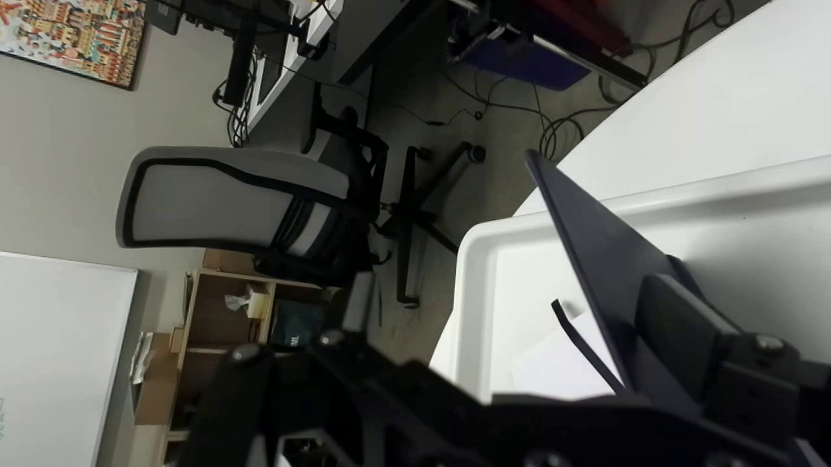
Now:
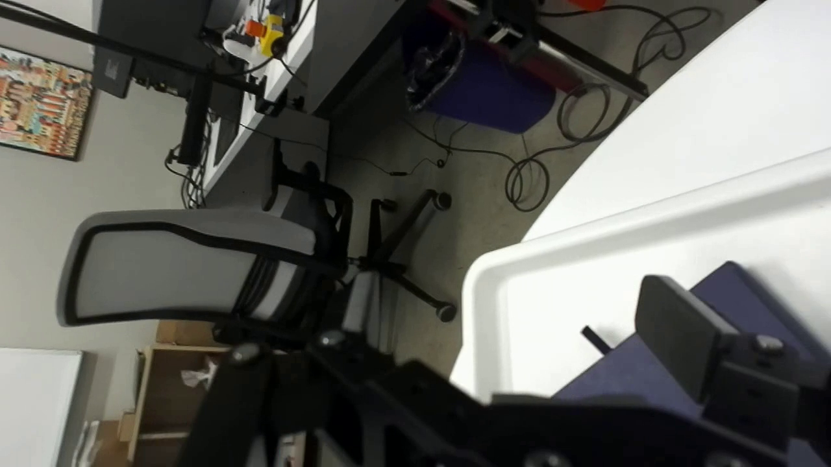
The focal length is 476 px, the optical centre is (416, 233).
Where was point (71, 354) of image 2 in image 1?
[129, 271]
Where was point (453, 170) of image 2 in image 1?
[489, 125]
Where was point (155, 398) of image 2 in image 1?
[200, 317]
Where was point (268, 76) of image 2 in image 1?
[311, 20]
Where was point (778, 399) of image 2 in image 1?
on the gripper
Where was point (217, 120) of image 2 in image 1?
[262, 59]
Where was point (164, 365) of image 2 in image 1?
[209, 289]
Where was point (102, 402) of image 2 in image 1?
[155, 316]
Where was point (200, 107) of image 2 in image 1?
[245, 48]
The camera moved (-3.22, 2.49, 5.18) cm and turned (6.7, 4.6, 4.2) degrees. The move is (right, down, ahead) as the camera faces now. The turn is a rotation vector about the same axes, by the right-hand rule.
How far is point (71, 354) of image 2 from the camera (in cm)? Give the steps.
In image 1: (129, 271)
Lens distortion: small
Corrected for the turn = (129, 271) rotated by (-6.7, -4.6, -4.2) degrees = (74, 356)
Shift in x = 74 - 71 = 3 px, too small to triangulate
Estimated depth ≈ 253.0 cm
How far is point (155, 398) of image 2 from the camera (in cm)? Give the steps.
In image 1: (200, 317)
Lens distortion: small
Corrected for the turn = (200, 317) rotated by (-6.7, -4.6, -4.2) degrees = (154, 399)
Shift in x = 154 - 155 = -1 px, too small to triangulate
Estimated depth ≈ 251.8 cm
